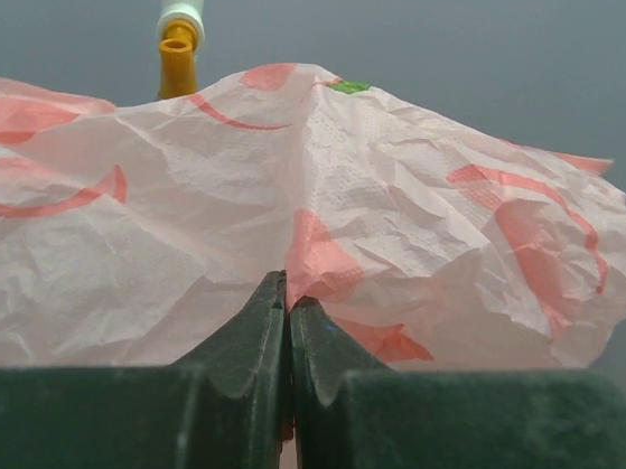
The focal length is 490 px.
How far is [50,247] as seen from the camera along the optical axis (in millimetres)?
159

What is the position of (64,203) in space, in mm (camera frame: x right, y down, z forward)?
(-87, -11, 166)

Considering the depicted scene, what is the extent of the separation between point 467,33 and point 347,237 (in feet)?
1.926

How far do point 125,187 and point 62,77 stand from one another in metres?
0.484

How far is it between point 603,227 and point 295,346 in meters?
0.134

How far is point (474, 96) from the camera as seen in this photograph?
0.686 metres

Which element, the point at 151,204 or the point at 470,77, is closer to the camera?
the point at 151,204

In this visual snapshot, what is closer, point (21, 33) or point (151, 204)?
point (151, 204)

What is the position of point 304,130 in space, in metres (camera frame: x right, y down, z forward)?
(-0.003, -0.033, 0.151)

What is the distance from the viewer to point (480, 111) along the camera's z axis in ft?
2.304

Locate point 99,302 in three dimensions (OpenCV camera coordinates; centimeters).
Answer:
(-7.0, 2.2, 15.4)

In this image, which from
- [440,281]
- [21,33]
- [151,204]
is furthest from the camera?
[21,33]

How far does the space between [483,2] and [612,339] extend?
2.066 ft

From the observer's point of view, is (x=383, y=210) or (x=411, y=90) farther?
(x=411, y=90)

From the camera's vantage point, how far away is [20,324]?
151 millimetres

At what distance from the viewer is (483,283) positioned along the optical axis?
0.148 m

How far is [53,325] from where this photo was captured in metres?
0.152

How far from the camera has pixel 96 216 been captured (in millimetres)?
165

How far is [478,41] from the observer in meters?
0.636

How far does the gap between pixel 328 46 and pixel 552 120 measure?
36.7cm

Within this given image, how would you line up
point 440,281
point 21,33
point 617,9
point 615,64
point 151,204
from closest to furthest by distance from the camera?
point 440,281 → point 151,204 → point 21,33 → point 617,9 → point 615,64

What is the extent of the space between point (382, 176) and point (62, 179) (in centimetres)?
11.5

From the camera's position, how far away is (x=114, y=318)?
153 mm
